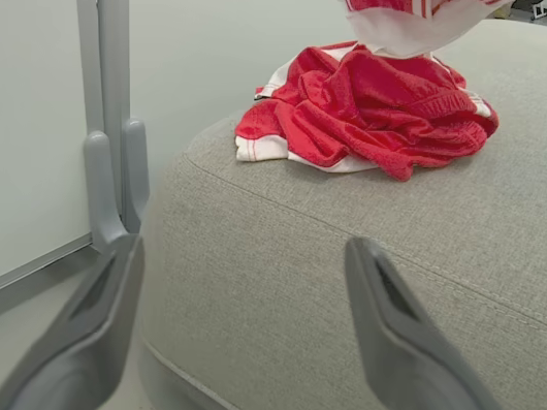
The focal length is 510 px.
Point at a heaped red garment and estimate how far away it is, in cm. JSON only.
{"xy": [387, 111], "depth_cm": 40.1}
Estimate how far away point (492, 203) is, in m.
0.376
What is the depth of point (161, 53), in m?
0.741
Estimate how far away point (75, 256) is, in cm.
83.6
